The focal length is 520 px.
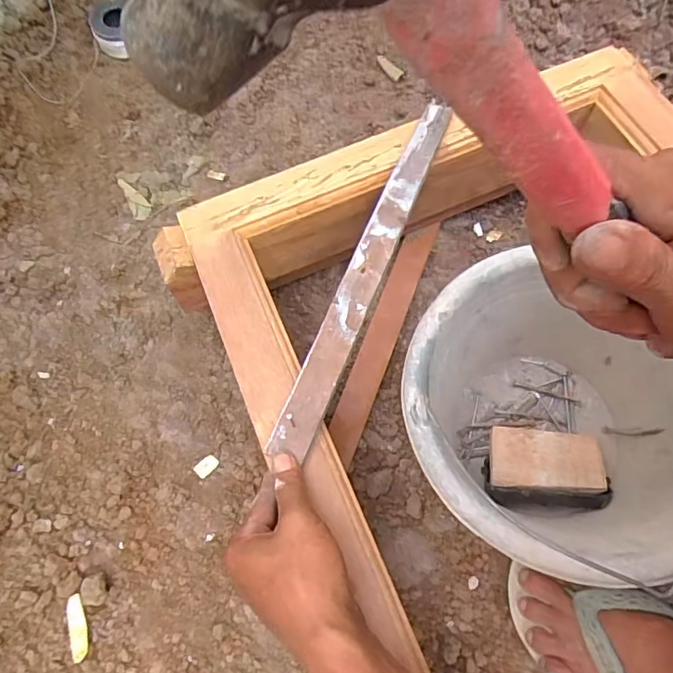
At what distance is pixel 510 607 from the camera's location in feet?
1.532

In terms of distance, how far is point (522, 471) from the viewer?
0.486 m

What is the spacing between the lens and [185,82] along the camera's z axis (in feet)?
0.389

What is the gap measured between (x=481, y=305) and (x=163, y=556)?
1.279 ft

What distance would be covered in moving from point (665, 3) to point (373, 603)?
960mm

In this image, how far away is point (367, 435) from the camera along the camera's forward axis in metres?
0.557

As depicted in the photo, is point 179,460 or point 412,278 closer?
point 179,460

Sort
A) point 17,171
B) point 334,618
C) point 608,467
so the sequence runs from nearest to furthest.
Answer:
point 334,618
point 608,467
point 17,171

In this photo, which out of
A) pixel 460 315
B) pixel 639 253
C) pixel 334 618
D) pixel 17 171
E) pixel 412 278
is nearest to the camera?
pixel 639 253

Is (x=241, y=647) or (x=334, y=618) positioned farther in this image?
(x=241, y=647)

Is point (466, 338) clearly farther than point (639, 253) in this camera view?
Yes

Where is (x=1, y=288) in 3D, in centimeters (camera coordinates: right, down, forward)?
(-42.0, -6.0, 64.7)

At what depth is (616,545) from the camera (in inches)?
14.18

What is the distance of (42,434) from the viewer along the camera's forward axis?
0.568 metres

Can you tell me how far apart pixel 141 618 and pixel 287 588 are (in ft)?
0.836

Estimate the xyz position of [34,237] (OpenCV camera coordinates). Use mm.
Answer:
(-392, -129, 671)

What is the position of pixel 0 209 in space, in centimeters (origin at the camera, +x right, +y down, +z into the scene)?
(-44.6, -16.9, 68.6)

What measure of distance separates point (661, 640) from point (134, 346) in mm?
575

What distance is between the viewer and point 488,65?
127 millimetres

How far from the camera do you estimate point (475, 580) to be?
0.495 meters

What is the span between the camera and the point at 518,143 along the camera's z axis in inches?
5.95

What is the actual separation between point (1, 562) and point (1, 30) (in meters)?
0.765

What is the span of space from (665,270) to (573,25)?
0.788m
